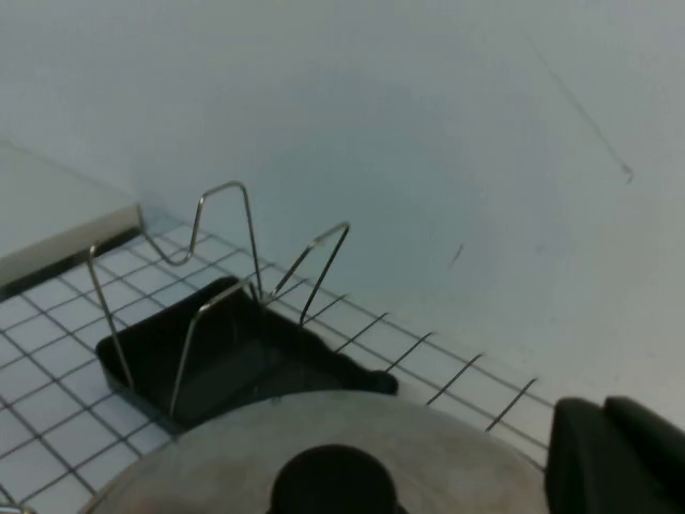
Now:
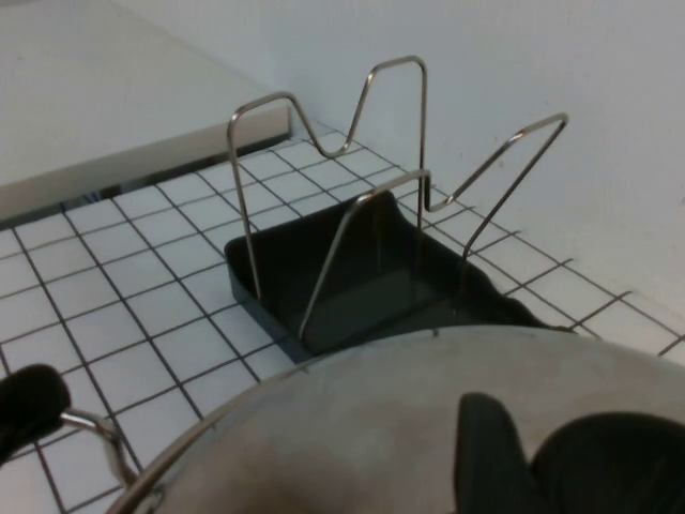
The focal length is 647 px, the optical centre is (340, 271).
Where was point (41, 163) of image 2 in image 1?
out of view
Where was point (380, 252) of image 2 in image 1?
[234, 328]
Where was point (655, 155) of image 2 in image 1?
[425, 234]
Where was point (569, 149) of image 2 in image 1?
[368, 232]
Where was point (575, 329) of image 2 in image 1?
[390, 370]
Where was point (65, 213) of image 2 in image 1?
out of view
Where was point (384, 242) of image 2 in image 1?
[237, 319]
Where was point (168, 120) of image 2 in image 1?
[24, 230]
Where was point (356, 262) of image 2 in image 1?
[215, 340]
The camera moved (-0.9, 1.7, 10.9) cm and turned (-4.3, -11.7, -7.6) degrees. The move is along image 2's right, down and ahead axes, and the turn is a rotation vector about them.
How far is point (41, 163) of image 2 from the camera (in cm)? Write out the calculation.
Same point in image 1: out of view, so can't triangulate
Depth by eye ≈ 58.9 cm
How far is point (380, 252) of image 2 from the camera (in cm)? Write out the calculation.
Same point in image 1: (234, 328)
Lens distortion: small
Corrected for the turn = (234, 328) rotated by (4.3, 11.7, 7.6) degrees = (364, 273)
Parallax in y = 273 - 252 = 21 px
Pixels from centre = 273 - 271 = 2 px
Depth = (focal length * move down - pixels from centre * move ahead) / parallax = (647 * 1.7 - 2 * 10.9) / 21 = (1099.9 - 21.8) / 21 = 1078.1 / 21 = 51.3 cm
